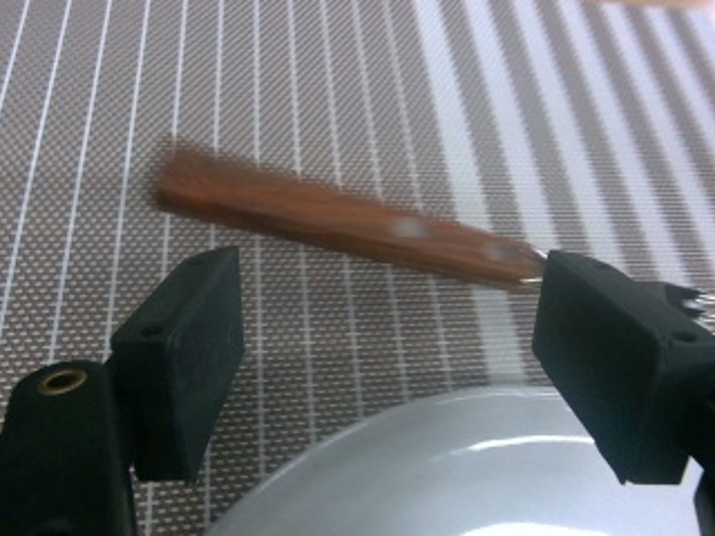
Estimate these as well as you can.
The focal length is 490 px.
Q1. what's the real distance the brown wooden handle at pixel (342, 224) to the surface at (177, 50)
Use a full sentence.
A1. The real-world distance between the brown wooden handle at pixel (342, 224) and the surface at (177, 50) is approximately 0.090 meters.

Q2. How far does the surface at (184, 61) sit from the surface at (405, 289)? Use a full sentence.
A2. Measured in 3D, the distance from the surface at (405, 289) to the surface at (184, 61) is 0.109 meters.

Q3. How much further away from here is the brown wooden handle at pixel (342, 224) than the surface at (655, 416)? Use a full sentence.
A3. From the camera, the brown wooden handle at pixel (342, 224) is more distant than the surface at (655, 416) by 0.070 meters.

